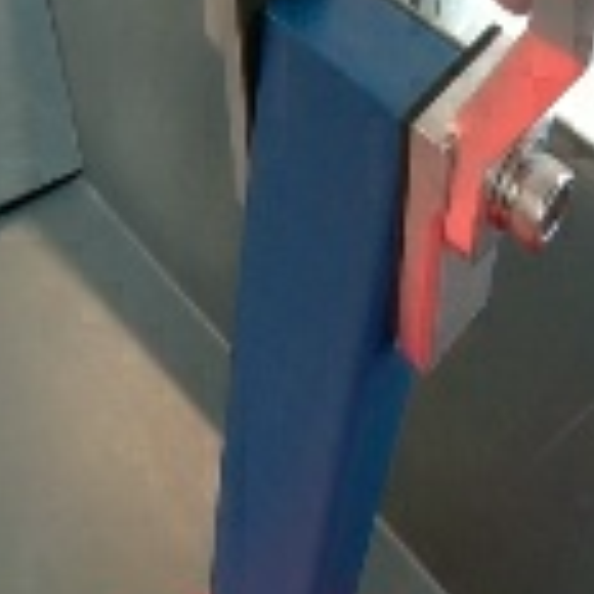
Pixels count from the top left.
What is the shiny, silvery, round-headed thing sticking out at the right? A metal bolt
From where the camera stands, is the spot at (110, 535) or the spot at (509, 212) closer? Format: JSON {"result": "spot at (509, 212)"}
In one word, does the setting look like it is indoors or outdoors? Indoors
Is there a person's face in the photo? No, there is no face in the photo.
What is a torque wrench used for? Tightening bolts to a set torque
